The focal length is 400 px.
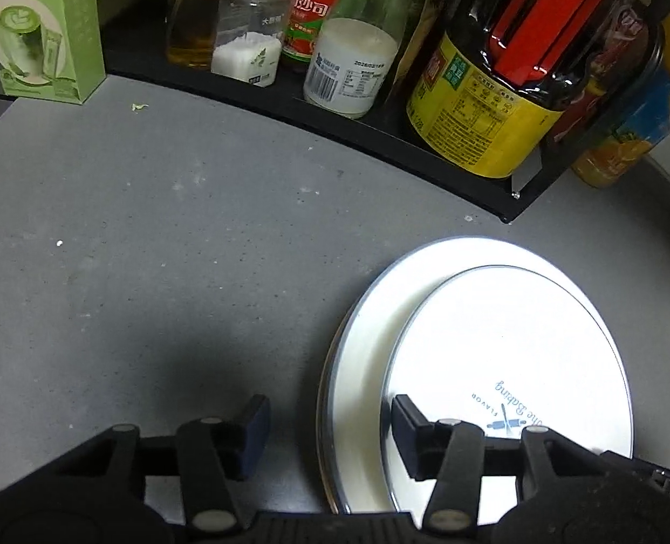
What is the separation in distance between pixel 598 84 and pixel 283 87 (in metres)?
0.297

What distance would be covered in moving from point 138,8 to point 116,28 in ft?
0.122

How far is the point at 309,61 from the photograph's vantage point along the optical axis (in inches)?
11.09

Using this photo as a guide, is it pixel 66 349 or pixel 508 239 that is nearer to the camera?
pixel 66 349

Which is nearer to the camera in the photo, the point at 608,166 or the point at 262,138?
the point at 262,138

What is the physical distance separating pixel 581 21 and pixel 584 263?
0.216m

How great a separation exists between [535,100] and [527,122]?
1.7 cm

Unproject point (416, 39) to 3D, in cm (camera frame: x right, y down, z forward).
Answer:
(5.7, -16.6, 24.6)

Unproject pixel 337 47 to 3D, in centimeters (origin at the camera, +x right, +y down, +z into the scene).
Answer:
(0.2, -14.6, 23.3)

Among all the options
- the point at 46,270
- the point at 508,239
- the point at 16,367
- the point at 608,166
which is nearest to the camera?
the point at 16,367

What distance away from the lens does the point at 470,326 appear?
19.6cm

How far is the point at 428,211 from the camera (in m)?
0.279

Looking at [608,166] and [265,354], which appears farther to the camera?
[608,166]

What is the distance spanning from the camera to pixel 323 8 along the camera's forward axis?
0.242m

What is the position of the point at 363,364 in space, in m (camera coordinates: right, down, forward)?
(0.012, 0.038, 0.165)

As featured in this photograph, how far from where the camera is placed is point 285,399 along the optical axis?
0.643 ft

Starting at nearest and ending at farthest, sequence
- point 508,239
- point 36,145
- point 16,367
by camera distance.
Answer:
point 16,367 < point 36,145 < point 508,239

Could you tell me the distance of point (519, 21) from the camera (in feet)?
0.587

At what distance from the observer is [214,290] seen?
0.211 meters

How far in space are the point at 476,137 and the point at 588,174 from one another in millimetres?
221

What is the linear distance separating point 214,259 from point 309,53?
0.178 meters

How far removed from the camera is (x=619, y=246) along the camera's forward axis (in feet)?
1.144

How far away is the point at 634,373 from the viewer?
11.00 inches
